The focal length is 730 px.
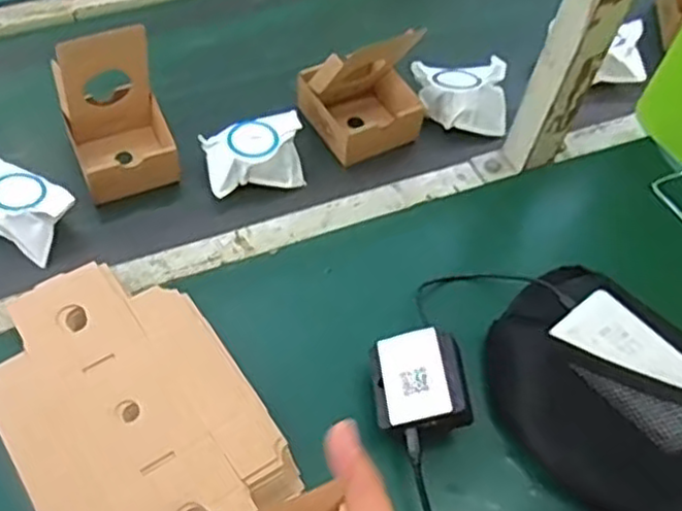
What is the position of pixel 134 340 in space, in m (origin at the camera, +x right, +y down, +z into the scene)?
(-0.180, 0.074, 0.621)

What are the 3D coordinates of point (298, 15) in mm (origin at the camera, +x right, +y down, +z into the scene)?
(-61, -333, 1031)

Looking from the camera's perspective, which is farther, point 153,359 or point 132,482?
point 153,359

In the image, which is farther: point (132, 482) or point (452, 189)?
point (452, 189)

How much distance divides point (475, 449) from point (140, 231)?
40.4 centimetres

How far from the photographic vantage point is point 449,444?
64.9cm

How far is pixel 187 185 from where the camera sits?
790mm

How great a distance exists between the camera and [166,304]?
2.129ft

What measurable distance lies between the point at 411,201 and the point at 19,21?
562mm

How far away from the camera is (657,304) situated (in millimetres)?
906

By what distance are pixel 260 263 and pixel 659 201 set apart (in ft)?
1.462

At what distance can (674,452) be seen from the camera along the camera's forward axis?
630mm

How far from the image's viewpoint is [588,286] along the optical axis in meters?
0.702

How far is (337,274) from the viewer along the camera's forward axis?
2.501 feet

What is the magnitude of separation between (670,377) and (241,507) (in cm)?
37.4

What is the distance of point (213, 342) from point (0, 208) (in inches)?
10.22

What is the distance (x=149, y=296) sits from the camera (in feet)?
2.149

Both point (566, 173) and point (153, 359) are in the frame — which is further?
point (566, 173)

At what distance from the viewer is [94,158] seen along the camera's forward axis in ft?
2.573

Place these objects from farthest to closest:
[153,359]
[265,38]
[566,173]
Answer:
[265,38], [566,173], [153,359]

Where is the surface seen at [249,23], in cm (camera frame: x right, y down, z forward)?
(-12.8, -32.2, 101.8)

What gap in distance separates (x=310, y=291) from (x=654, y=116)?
437 mm

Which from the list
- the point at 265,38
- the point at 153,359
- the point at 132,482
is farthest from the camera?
the point at 265,38
